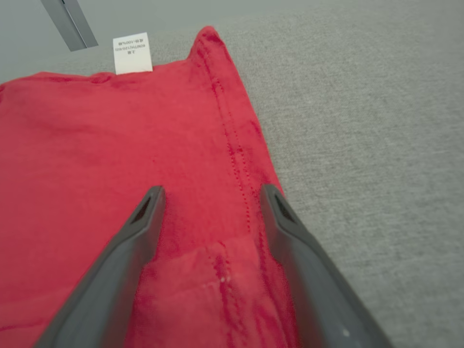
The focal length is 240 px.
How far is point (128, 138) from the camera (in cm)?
13.4
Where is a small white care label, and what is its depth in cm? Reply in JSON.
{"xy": [132, 53], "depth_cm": 17.3}
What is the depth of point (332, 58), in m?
0.160
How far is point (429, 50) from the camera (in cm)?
15.3
